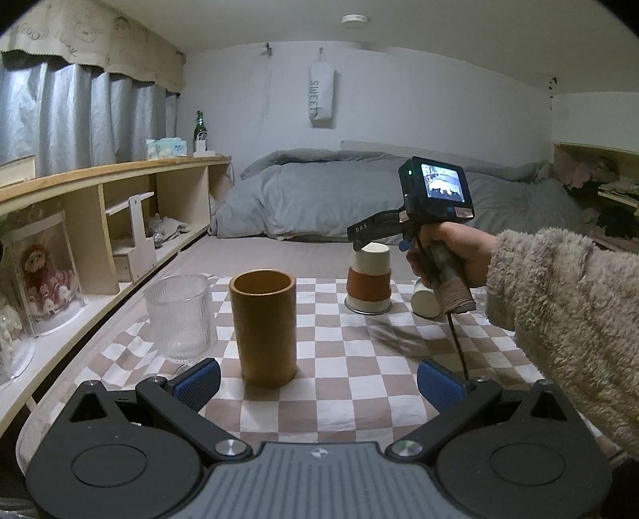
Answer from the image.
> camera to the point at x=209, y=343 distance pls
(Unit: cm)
31.0 cm
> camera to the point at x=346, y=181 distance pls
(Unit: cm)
118.1 cm
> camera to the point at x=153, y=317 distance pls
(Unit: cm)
26.4 cm
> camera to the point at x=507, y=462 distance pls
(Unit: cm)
4.7 cm
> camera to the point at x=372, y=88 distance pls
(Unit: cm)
124.2 cm
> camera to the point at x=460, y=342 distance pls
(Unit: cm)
41.1 cm
